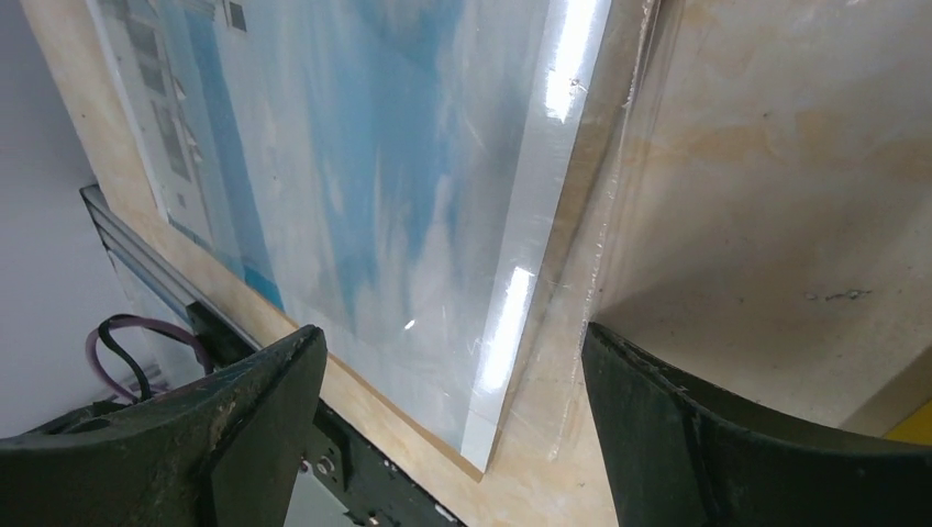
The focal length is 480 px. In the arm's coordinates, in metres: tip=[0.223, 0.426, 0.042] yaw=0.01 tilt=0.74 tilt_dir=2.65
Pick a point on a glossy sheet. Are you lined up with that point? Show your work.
Glossy sheet: at (357, 125)
Where the gripper would land, going straight down: (486, 307)
Offset right in the picture ≈ -0.053 m
Offset up in the picture ≈ 0.053 m
Picture right, in the arm's axes = (cos(yaw), sin(yaw)) = (cos(0.01), sin(0.01)) = (1.000, 0.010)
Picture up, in the arm's axes = (-sin(yaw), cos(yaw)) = (-0.010, 1.000)
Move = offset right × picture right + offset up × picture up = -0.053 × (1.000, 0.010) + 0.053 × (-0.010, 1.000) = (-0.054, 0.052) m
Goal = tip + move = (0.223, 0.426) + (-0.054, 0.052) = (0.169, 0.478) m
Length of the move = √((-0.054)² + 0.052²) = 0.075 m
Lined up (within 0.02 m)? 0.075 ≥ 0.02, so no
